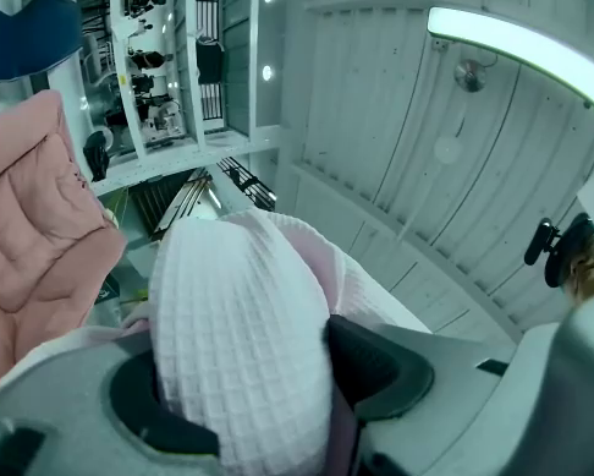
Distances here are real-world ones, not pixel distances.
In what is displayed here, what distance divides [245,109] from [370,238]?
171.2 centimetres

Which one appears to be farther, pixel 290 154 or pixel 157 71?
pixel 157 71

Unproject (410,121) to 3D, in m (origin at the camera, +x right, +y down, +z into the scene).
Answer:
(0.916, -0.895, 1.202)

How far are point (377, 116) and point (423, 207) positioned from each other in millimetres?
872

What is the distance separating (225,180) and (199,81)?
4.560 meters

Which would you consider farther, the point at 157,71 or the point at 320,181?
the point at 157,71

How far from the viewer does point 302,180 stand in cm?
243.9

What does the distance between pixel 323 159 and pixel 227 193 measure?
385.6 cm

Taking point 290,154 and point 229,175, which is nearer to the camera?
point 290,154

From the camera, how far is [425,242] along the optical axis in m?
1.505

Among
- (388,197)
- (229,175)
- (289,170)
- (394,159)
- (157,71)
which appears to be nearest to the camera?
(394,159)

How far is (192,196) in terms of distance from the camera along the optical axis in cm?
466.5

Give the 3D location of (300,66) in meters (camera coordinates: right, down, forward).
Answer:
(0.082, -1.810, 1.513)

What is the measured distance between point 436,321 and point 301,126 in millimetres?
2614

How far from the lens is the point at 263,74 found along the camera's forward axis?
5.788 feet

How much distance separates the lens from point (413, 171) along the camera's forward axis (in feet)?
4.472

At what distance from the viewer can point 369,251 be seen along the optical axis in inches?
79.94

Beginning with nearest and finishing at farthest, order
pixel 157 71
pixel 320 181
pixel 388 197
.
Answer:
pixel 388 197 < pixel 320 181 < pixel 157 71

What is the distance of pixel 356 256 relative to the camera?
87.23 inches

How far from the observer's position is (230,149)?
120.6 centimetres

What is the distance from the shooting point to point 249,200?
4.458 m

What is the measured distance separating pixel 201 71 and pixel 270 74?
1465 millimetres

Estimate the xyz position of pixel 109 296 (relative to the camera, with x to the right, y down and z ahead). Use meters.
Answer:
(-1.576, 0.537, 1.079)
